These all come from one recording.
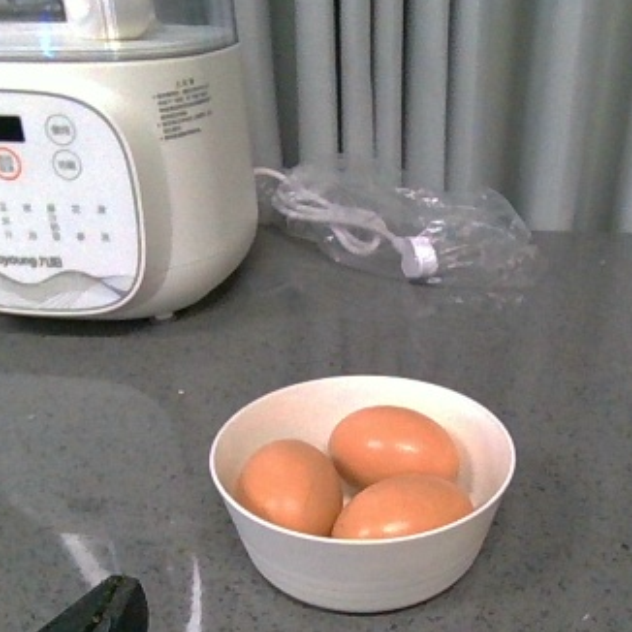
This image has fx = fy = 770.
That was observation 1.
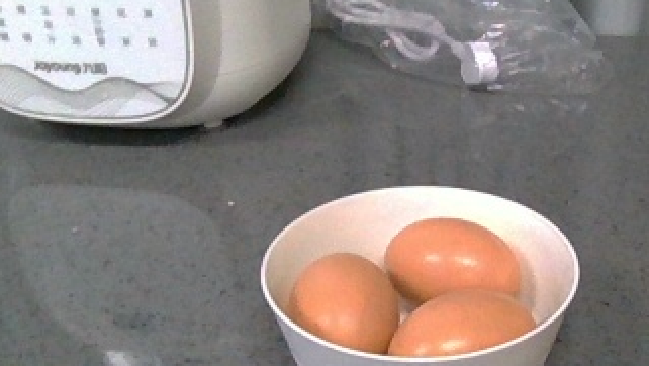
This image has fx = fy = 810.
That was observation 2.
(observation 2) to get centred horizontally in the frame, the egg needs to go left.
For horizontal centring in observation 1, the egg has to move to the left.
